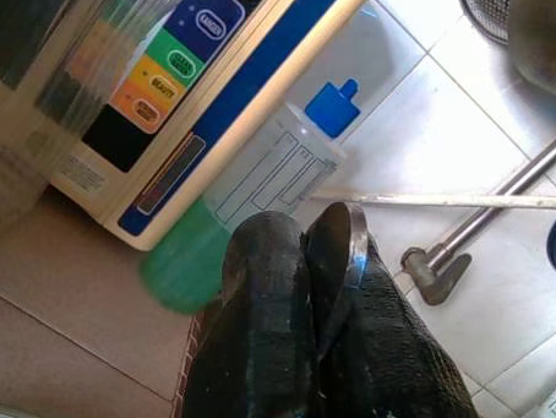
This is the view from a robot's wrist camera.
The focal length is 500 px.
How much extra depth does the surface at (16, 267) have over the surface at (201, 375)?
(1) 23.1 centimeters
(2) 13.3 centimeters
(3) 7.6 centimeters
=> 1
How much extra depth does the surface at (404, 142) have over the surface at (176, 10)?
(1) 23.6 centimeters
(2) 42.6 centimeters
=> 1
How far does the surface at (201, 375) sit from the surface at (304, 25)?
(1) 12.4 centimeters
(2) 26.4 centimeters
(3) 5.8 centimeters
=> 2
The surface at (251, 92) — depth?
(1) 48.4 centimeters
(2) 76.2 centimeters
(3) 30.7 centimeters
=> 3
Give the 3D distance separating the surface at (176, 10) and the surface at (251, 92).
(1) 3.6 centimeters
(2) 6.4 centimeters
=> 2
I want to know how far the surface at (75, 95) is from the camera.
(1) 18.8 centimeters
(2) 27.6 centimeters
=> 2
